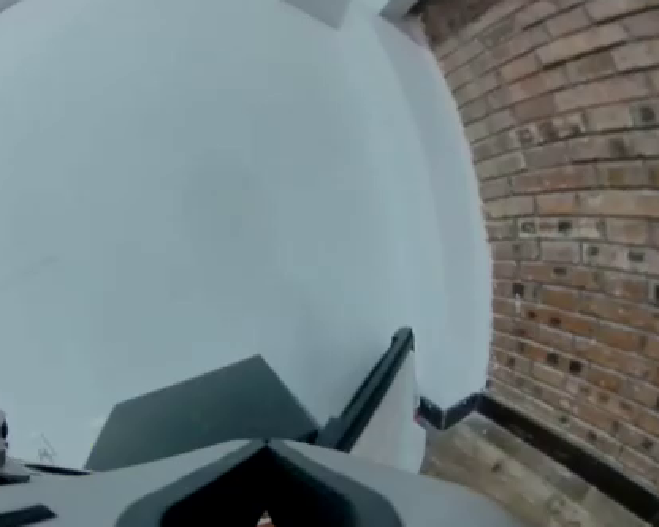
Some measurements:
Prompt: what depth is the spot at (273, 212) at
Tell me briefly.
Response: Depth: 616 millimetres.

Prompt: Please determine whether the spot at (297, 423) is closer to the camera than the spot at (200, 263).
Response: Yes

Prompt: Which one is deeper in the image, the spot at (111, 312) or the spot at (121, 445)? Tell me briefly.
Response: That would be the spot at (111, 312).

